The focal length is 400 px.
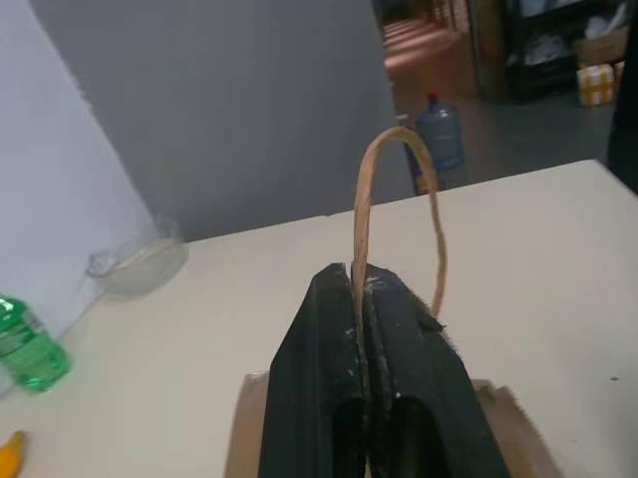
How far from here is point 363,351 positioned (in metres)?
0.069

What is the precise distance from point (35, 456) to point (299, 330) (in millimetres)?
484

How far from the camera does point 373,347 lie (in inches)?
2.61

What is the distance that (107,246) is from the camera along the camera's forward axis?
0.721 metres

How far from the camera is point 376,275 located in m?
0.083

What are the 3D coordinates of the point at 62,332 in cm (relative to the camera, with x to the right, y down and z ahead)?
(-39.5, 14.5, 60.7)

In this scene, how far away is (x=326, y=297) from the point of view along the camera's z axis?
7.6 cm

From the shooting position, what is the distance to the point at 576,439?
25.9 centimetres

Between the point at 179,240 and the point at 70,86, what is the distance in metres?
0.334

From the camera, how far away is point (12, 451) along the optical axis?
15.31 inches

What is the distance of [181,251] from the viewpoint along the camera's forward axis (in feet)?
2.334

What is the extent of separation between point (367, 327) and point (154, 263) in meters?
0.639

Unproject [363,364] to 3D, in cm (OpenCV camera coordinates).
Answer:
(0.7, 2.1, 6.7)

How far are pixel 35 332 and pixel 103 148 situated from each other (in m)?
0.407

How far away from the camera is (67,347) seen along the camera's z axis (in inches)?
22.67

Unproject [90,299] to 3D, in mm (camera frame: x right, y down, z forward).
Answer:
(-383, 102, 663)
